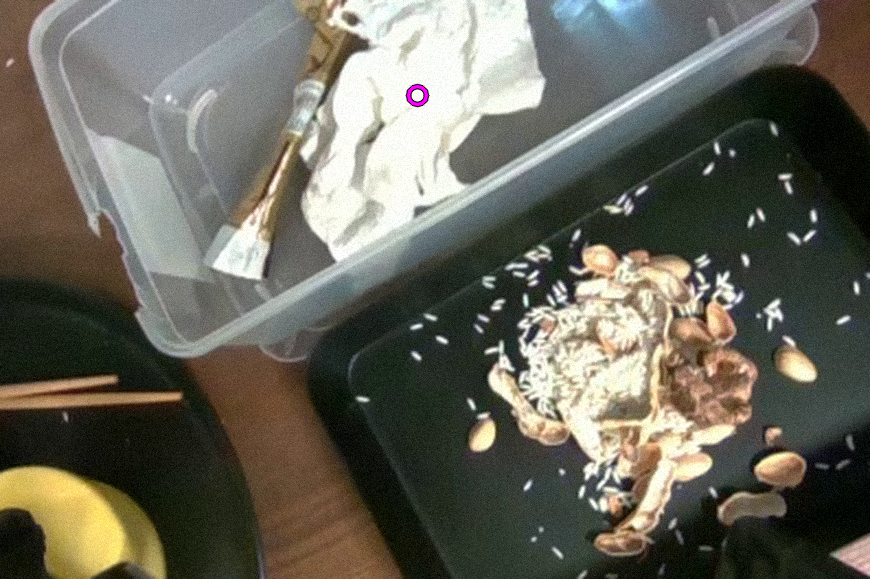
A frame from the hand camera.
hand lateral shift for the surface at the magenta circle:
1.8 centimeters right
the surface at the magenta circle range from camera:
35.2 centimeters
